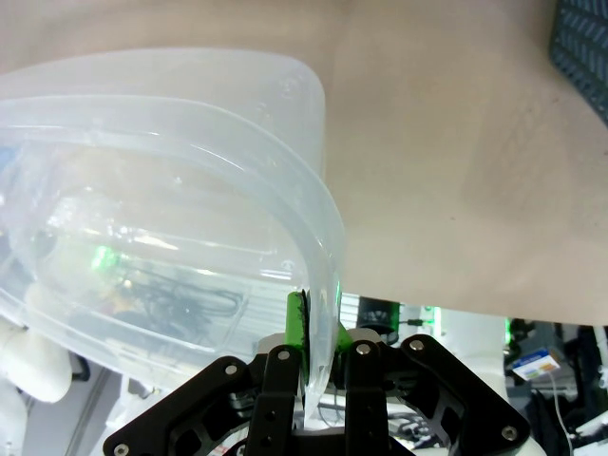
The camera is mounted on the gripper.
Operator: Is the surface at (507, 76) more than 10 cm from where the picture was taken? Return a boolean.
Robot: True
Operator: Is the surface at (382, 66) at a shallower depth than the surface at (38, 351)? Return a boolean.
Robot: True
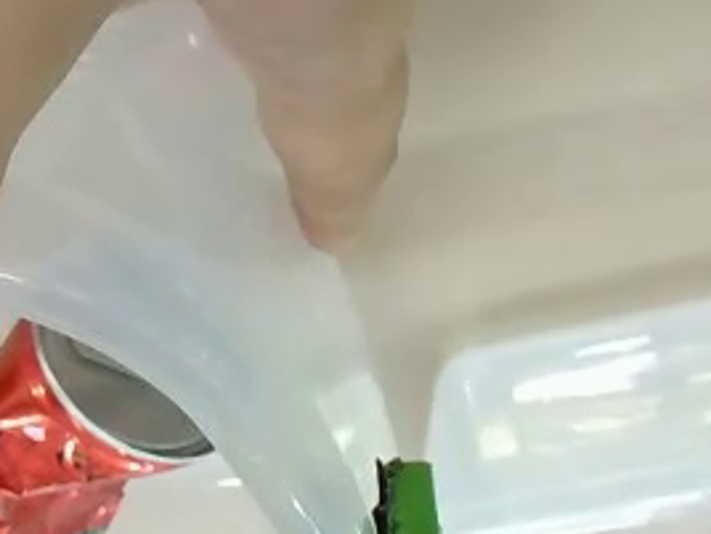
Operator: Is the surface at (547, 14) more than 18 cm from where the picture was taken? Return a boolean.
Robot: True
